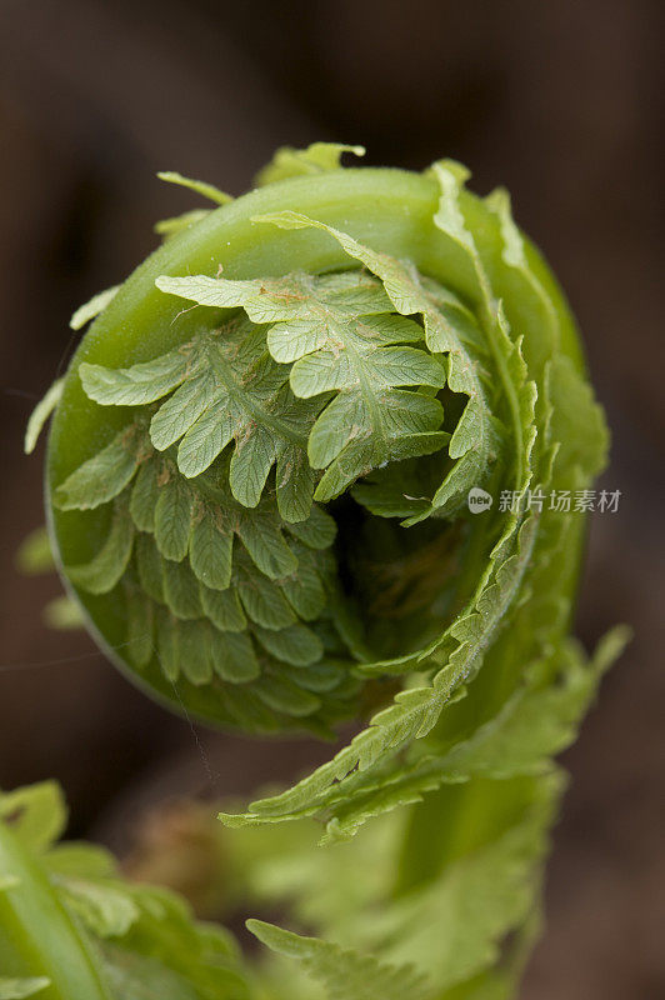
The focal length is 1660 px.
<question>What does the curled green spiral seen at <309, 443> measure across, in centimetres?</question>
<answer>3.8 cm</answer>
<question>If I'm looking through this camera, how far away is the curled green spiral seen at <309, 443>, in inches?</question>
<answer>3.8 in</answer>
